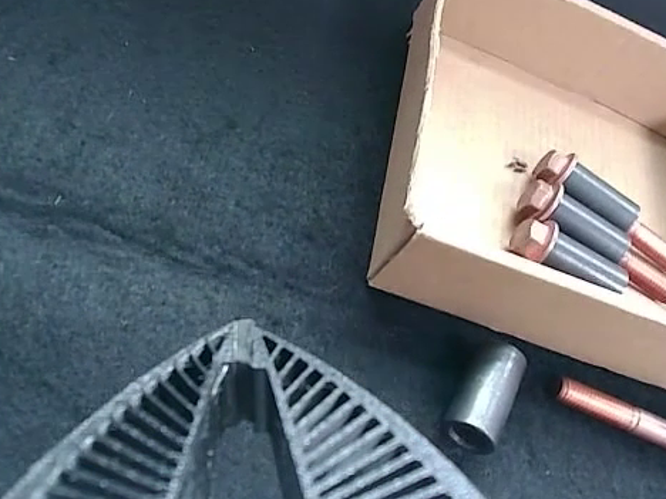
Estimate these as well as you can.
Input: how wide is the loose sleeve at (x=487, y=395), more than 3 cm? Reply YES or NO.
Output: NO.
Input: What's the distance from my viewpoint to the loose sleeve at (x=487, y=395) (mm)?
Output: Around 204 mm.
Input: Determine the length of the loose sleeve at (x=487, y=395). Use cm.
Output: Around 3.7 cm.
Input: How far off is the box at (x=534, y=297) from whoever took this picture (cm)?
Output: Around 20.6 cm.
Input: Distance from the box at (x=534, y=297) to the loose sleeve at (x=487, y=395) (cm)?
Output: Around 3.4 cm.
